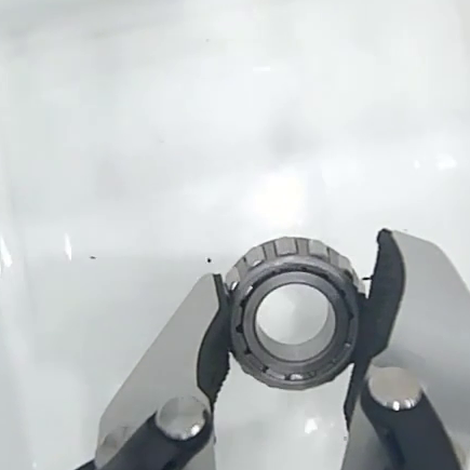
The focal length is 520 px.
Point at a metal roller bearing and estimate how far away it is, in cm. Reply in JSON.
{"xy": [274, 264], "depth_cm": 12.0}
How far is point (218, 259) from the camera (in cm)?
16.2
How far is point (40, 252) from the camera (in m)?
0.159
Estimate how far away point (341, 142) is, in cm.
16.2
